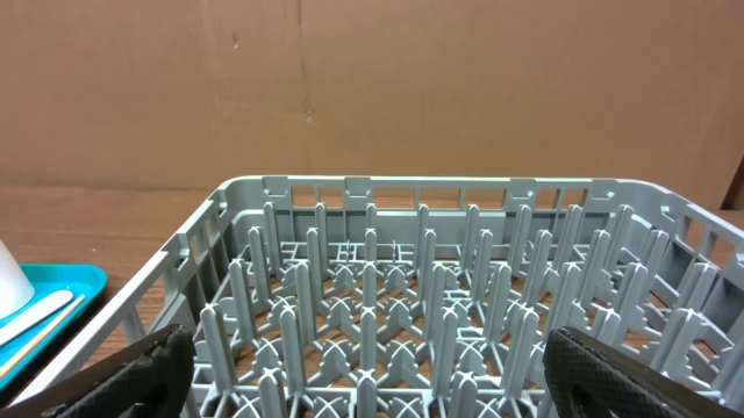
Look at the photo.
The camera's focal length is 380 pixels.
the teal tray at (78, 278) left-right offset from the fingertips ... 32 cm left
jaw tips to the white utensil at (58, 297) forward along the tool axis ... 23 cm
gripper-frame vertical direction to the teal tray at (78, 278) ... down
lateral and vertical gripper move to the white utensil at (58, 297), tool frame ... 32 cm left; 17 cm down
